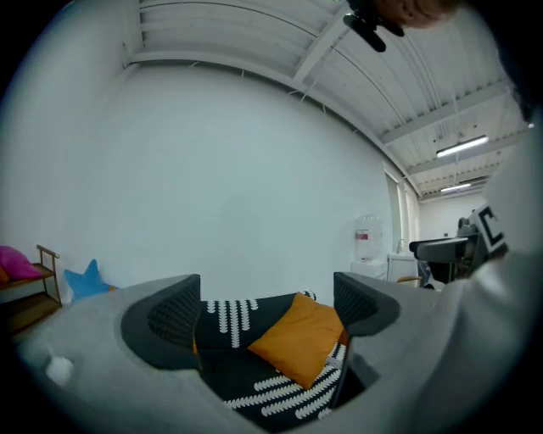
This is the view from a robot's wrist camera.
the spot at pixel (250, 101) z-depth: 0.966 m
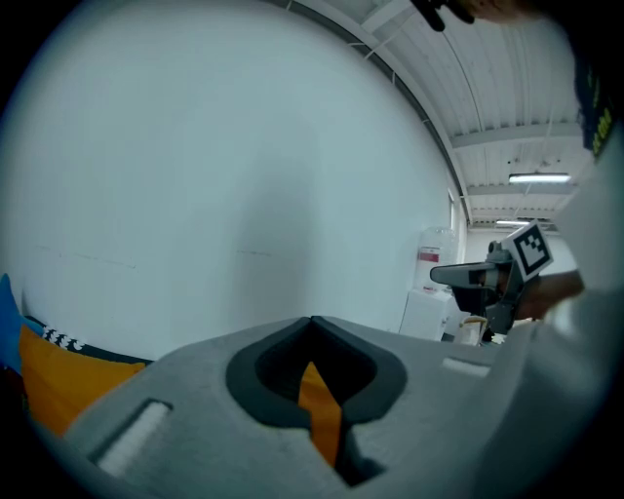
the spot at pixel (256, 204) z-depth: 0.395 m
